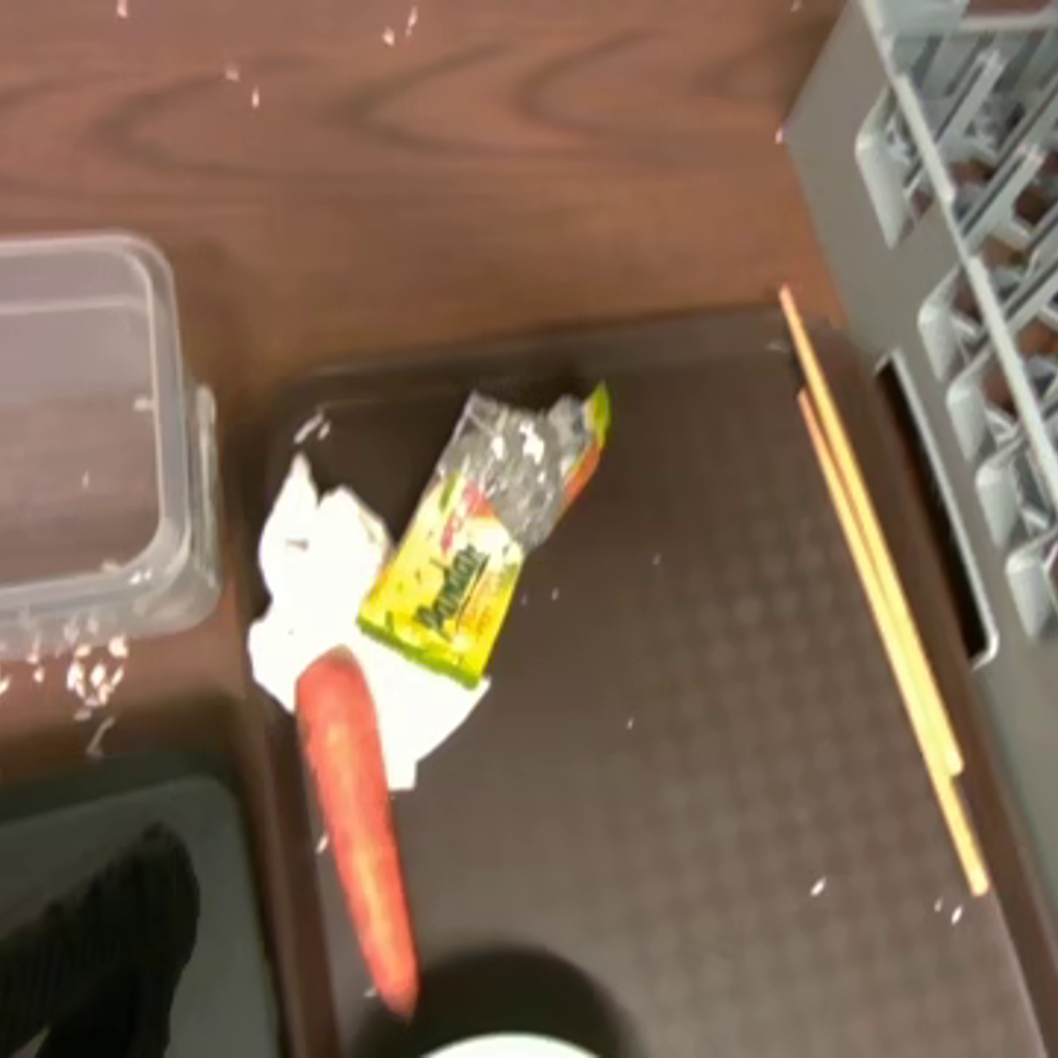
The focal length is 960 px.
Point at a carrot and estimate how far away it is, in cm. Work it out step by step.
Position in the image: (336, 715)
Edges: (326, 652), (385, 1003)
Size in pixels = sqrt((385 - 326)^2 + (1003 - 652)^2) = 356 px
Real size: about 13.0 cm
Depth = focal length * real size / size in pixels = 960 * 13.0 / 356 = 35.1 cm
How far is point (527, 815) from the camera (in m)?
0.386
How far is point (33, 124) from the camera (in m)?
0.451
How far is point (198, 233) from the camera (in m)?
0.447
